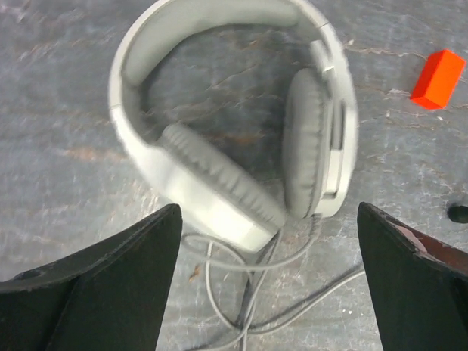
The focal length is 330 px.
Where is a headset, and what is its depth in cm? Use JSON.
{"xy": [230, 209], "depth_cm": 21.3}
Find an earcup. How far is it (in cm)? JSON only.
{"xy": [304, 153], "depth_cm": 21.8}
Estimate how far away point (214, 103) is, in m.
0.299
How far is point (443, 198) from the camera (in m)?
0.347
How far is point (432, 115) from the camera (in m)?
0.337
